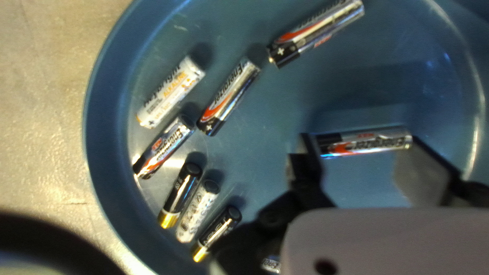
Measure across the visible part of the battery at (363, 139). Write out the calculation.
Actual size ~ 1.3 cm
Endpoints: (363, 129), (365, 153)
Size in pixels = sqrt((365 - 363)**2 + (153 - 129)**2) = 24 px
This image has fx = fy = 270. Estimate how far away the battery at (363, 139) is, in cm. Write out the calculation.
Distance from the camera = focal length * actual size / size in pixels = 270 * 1.3 / 24 = 14.6 cm
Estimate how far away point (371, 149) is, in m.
0.15
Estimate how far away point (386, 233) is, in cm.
7.0
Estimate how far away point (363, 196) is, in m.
0.19
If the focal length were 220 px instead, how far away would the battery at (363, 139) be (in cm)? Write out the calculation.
Distance from the camera = focal length * actual size / size in pixels = 220 * 1.3 / 24 = 11.9 cm
